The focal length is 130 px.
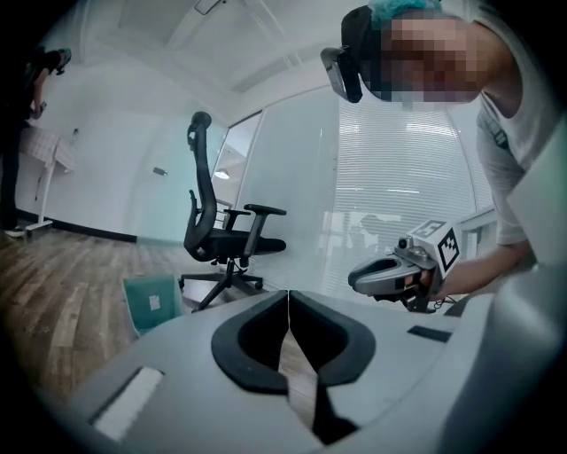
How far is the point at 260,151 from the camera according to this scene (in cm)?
153.4

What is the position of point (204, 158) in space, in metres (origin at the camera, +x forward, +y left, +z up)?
(0.553, 0.396, 0.328)

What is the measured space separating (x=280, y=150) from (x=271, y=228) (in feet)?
2.86

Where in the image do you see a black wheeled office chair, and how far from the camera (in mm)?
(221,238), 633 mm

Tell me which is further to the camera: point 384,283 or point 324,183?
point 324,183

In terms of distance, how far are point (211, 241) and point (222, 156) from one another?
2.31m

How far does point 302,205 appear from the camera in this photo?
1.12m

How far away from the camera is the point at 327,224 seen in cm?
98.8

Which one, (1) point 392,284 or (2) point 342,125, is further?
(2) point 342,125

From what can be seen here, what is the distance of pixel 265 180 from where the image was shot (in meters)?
1.39

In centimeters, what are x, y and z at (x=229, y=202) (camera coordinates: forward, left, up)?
(250.4, 111.5, 45.3)

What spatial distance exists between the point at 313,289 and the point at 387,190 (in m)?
0.91

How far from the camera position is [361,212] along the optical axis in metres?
0.88

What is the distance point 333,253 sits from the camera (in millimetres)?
928

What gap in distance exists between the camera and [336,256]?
3.001 ft

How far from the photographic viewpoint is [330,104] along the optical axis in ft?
3.74

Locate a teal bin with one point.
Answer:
(153,304)

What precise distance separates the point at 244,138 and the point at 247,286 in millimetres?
2360

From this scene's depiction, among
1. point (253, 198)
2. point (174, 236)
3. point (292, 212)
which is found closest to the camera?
point (292, 212)
